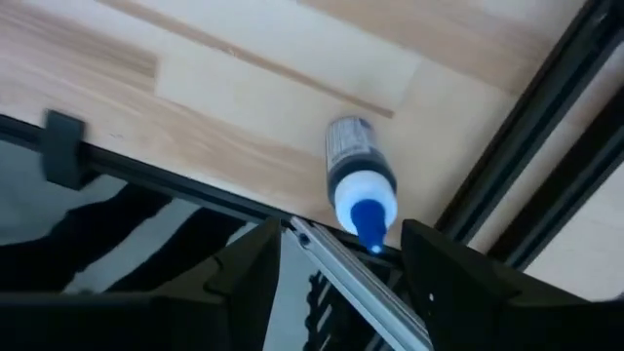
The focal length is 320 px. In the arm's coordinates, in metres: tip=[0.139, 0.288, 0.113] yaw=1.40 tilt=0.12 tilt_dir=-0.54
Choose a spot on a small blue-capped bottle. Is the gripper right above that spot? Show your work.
Small blue-capped bottle: pixel (355, 180)
Spot straight below the gripper: (337, 150)
Gap right in the picture: about 0.008 m
Gap up in the picture: about -0.005 m
Picture right, in the arm's axes = (cos(yaw), sin(yaw)) = (cos(1.40), sin(1.40)) = (0.170, 0.985)
Picture up, in the arm's axes = (-sin(yaw), cos(yaw)) = (-0.985, 0.170)
Move = gap right * picture right + gap up * picture up = 0.008 * (0.170, 0.985) + (-0.005) * (-0.985, 0.170) = (0.006, 0.007) m
New position = tip + move = (0.139, 0.288) + (0.006, 0.007) = (0.145, 0.295) m
Distance to move = sqrt(0.006^2 + 0.007^2) = 0.009 m
Lined up (within 0.02 m)? 0.009 < 0.02, so yes
